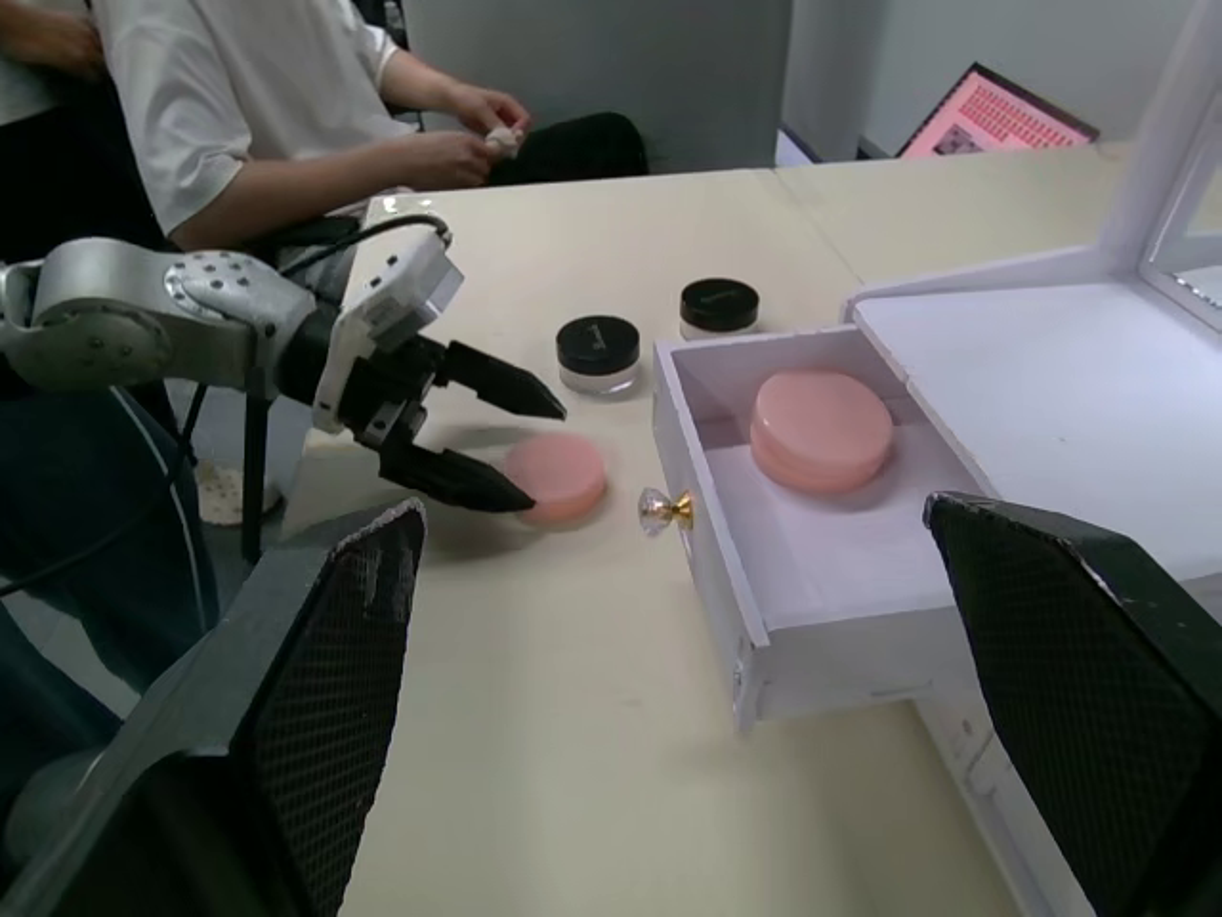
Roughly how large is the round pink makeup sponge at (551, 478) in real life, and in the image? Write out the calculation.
Actual size ≈ 4.4 cm
Edge pixels: (522, 489), (601, 461)
Apparent size = √((601 − 522)² + (489 − 461)²) = 84 px
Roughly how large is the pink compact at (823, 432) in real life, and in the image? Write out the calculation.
Actual size ≈ 5.3 cm
Edge pixels: (751, 432), (892, 432)
Apparent size = 892 − 751 = 141 px
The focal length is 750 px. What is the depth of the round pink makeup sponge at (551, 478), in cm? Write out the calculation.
Distance from the camera = focal length × actual size ÷ apparent size = 750 × 4.4 ÷ 84 = 39.3 cm
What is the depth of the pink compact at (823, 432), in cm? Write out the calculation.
Distance from the camera = focal length × actual size ÷ apparent size = 750 × 5.3 ÷ 141 = 28.2 cm
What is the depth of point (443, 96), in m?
1.046
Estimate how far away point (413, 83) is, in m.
1.052
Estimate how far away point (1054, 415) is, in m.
0.248
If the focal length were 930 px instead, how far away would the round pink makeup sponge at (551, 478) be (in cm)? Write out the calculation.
Distance from the camera = focal length × actual size ÷ apparent size = 930 × 4.4 ÷ 84 = 48.7 cm
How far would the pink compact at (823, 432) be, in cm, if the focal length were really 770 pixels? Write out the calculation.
Distance from the camera = focal length × actual size ÷ apparent size = 770 × 5.3 ÷ 141 = 28.9 cm
